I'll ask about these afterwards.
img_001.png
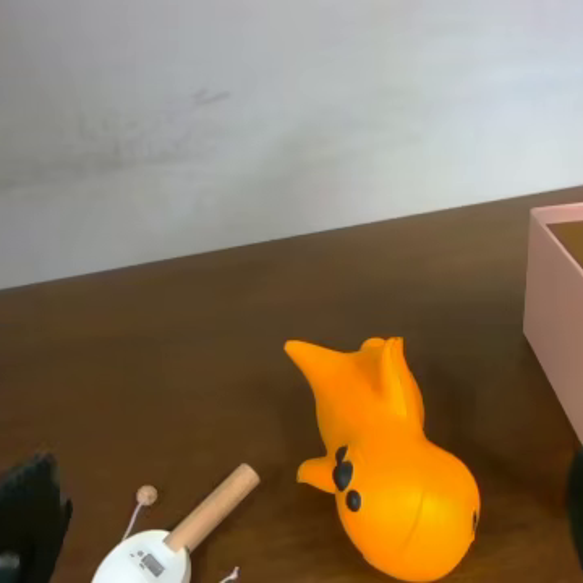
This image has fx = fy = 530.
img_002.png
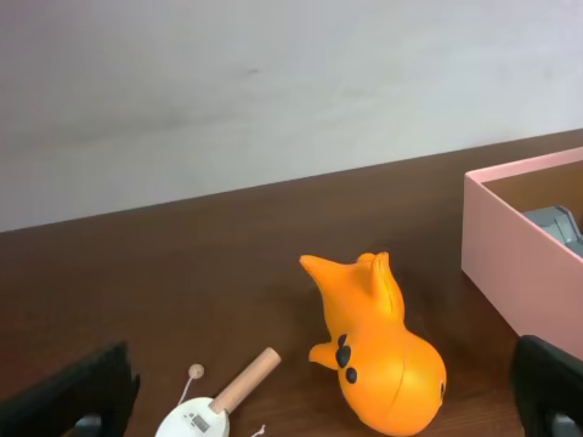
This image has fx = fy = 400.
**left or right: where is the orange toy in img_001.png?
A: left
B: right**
B

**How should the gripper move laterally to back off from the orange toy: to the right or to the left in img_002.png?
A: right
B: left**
B

